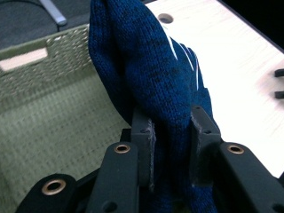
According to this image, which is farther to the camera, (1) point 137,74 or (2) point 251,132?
(2) point 251,132

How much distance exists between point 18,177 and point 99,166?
13.6cm

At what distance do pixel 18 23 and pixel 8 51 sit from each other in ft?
4.378

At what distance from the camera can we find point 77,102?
0.421 metres

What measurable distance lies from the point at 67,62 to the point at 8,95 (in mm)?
135

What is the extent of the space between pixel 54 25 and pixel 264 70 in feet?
4.623

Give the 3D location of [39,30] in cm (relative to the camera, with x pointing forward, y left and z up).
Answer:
(137.9, 72.0, 53.5)

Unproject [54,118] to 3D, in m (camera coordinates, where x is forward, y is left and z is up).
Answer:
(0.398, 0.177, -0.024)

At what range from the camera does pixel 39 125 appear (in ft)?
1.268

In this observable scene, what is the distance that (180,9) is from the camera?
64.3 cm

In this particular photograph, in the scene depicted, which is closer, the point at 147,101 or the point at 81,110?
the point at 147,101

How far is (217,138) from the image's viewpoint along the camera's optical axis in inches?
2.98

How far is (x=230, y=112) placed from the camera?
47.0 centimetres

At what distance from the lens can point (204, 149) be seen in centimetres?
7.7

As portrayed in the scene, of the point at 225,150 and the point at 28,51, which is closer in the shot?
the point at 225,150

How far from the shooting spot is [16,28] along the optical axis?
4.470 ft

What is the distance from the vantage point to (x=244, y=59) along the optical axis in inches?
22.39

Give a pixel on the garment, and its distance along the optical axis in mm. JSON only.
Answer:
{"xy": [153, 66], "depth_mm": 84}
